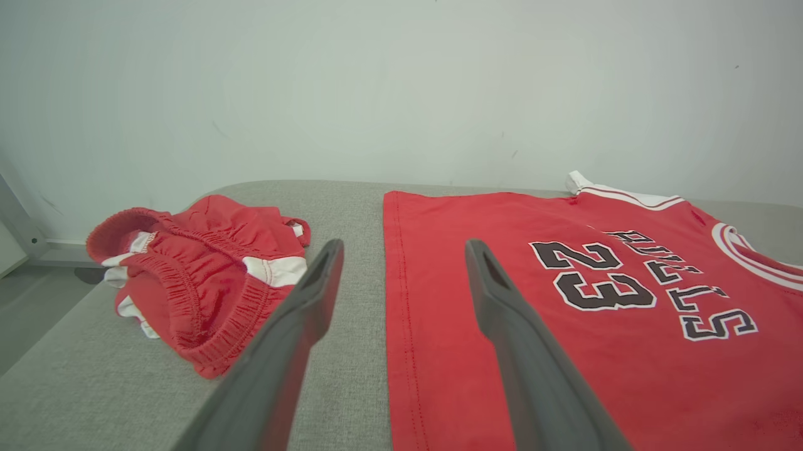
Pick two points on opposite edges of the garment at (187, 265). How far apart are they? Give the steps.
Real size ≈ 12.1 cm
Edges: (140, 325), (237, 203)
Apparent size = sqrt((237 - 140)^2 + (325 - 203)^2) = 156 px
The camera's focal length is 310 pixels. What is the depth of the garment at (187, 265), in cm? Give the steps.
Depth = focal length * real size / apparent size = 310 * 12.1 / 156 = 24.0 cm
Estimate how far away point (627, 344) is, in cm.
20.7
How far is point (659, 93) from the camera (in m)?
0.537
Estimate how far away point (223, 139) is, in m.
0.580
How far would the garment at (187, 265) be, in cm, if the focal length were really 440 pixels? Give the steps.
Depth = focal length * real size / apparent size = 440 * 12.1 / 156 = 34.1 cm
